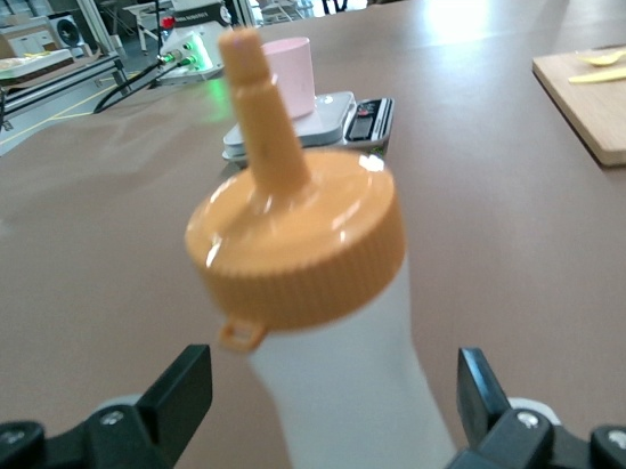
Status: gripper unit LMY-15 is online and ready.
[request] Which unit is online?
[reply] Gripper unit LMY-15
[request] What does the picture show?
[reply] A squeeze bottle with an orange nozzle cap stands between two black gripper fingers over a brown table.
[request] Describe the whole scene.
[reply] A whitish squeeze bottle with an orange cap is in front of the gripper at a brown table. Behind it, a pink cup sits on a scale, and a wooden board with yellow utensils is off to the right. Equipment with cables and a green light is visible in the background at the upper left.
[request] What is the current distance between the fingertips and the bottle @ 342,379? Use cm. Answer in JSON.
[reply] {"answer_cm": 6}
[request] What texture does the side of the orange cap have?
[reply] Ribbed
